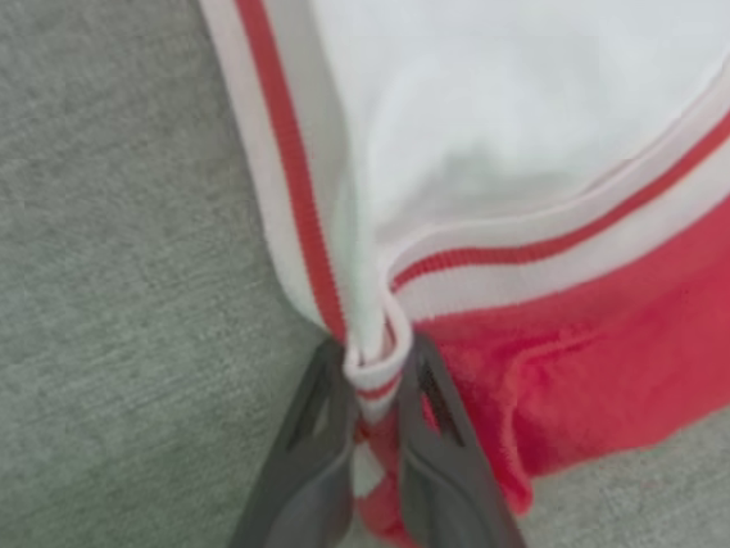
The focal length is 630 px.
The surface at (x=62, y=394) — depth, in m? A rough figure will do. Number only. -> 0.09
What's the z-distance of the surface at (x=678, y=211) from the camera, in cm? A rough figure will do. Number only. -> 10
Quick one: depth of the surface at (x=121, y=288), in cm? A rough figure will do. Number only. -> 9
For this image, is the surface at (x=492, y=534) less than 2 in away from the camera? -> No
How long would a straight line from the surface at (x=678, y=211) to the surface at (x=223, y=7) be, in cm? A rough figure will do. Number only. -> 8
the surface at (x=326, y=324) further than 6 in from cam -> No
